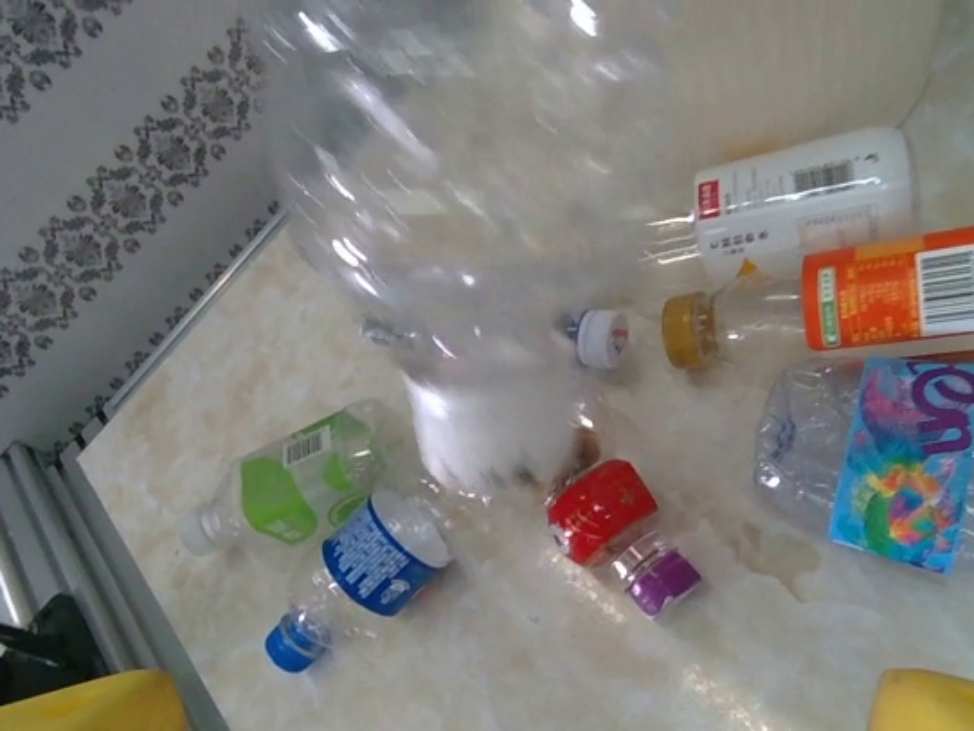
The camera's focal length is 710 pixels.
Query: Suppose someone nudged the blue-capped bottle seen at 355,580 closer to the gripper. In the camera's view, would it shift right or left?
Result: right
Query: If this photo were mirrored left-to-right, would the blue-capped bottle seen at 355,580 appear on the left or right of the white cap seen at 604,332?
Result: right
